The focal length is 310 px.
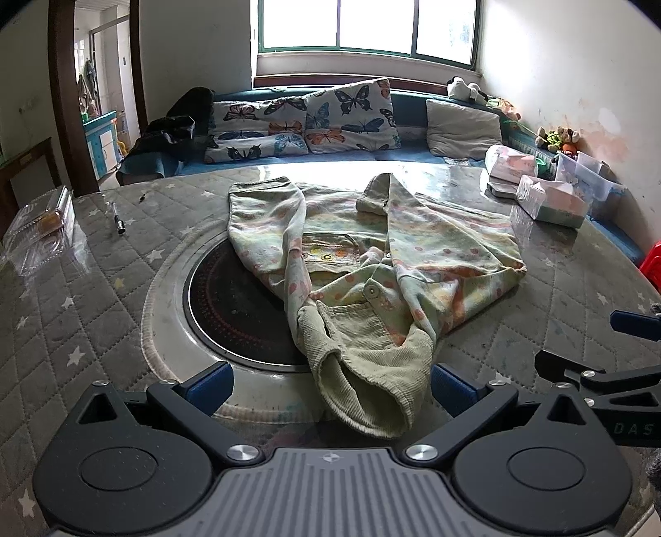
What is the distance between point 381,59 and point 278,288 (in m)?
2.707

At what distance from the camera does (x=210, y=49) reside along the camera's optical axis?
1.409 metres

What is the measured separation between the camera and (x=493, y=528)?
3.5cm

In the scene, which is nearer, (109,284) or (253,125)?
(109,284)

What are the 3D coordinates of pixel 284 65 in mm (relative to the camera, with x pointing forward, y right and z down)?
(2007, -405, -1859)

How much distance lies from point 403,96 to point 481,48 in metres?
1.477

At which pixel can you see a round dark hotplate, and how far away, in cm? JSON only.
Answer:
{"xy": [231, 305], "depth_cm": 28.3}

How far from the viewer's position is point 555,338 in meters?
0.250

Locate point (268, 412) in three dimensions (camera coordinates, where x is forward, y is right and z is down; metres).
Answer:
(0.201, -0.046, 0.086)

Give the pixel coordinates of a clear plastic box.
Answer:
(37,231)

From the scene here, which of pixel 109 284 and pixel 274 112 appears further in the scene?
pixel 274 112

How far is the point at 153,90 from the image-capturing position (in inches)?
58.62

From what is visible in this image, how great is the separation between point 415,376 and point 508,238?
0.942 ft

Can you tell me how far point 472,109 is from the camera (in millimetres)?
1709

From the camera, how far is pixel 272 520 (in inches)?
1.53

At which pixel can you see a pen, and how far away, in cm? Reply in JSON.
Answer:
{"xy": [117, 219], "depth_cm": 39.3}

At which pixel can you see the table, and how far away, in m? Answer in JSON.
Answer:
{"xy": [83, 289], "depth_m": 0.285}

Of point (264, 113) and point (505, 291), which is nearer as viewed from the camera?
point (505, 291)

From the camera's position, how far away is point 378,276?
0.284m

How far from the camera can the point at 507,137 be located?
6.087 ft

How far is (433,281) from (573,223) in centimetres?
39.1
